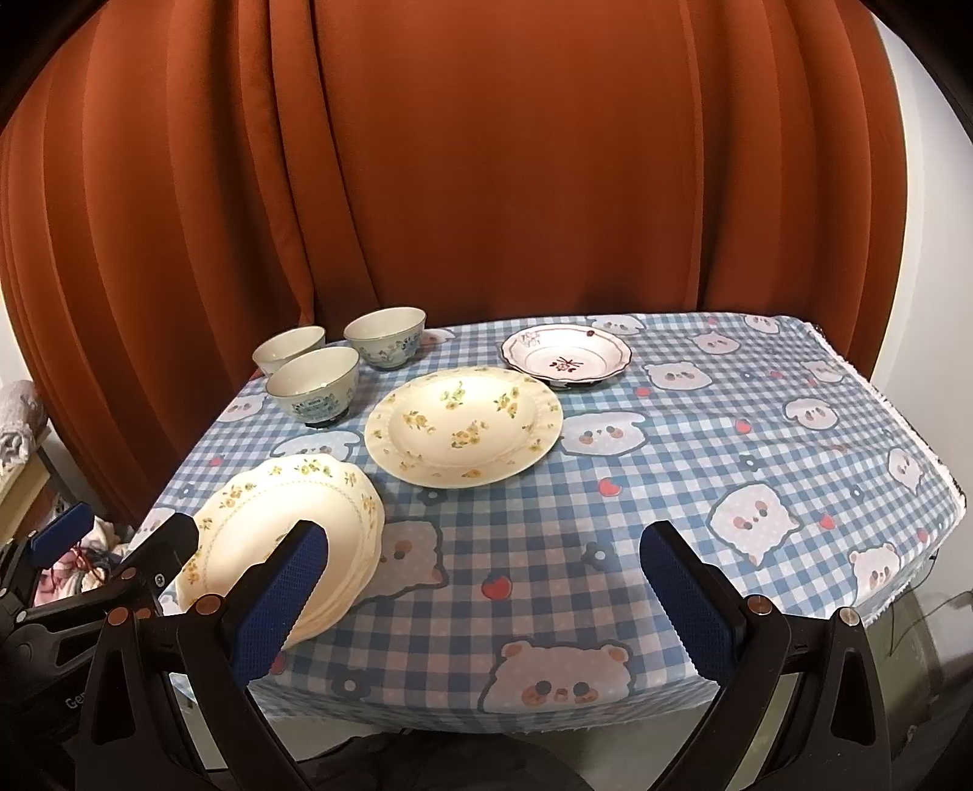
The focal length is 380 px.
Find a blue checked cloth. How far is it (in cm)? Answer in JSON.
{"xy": [522, 616], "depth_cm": 24.0}
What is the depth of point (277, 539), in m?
0.299
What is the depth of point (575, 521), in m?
0.305
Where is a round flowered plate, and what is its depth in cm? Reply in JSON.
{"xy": [461, 426], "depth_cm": 41.4}
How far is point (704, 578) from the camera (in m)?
0.076
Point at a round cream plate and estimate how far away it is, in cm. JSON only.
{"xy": [248, 517], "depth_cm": 31.1}
